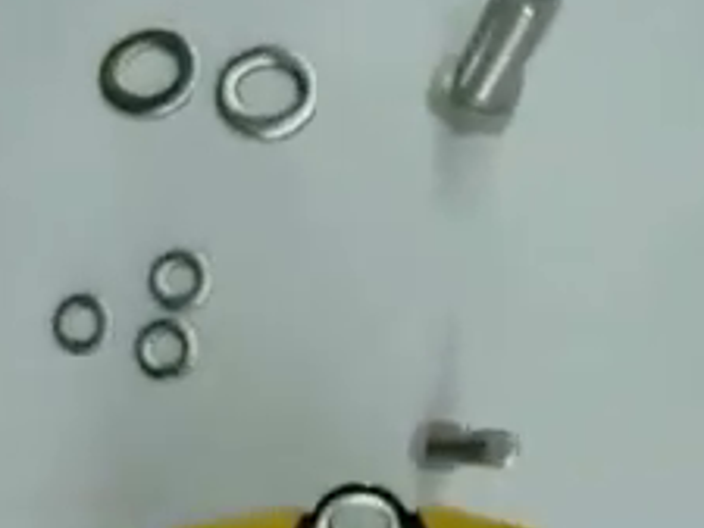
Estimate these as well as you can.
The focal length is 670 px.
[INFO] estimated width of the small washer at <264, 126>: 34 millimetres
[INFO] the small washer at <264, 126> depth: 222 millimetres
